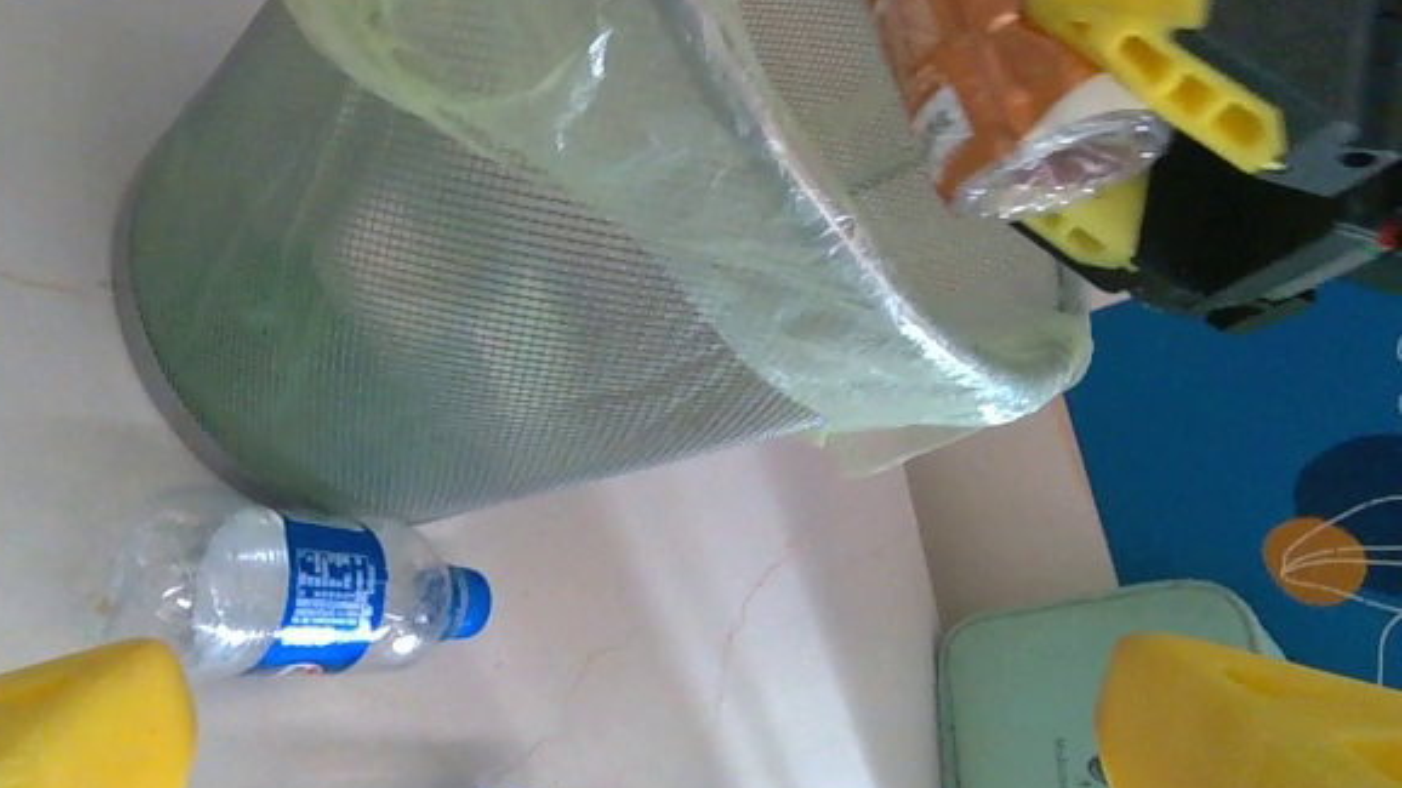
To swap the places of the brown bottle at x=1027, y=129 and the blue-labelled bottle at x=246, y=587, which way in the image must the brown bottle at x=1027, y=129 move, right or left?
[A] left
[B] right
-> [A] left
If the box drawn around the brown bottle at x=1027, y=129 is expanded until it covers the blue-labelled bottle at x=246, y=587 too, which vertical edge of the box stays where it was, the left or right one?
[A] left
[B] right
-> [B] right
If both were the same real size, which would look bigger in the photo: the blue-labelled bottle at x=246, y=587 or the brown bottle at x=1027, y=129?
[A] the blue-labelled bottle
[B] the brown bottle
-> [B] the brown bottle
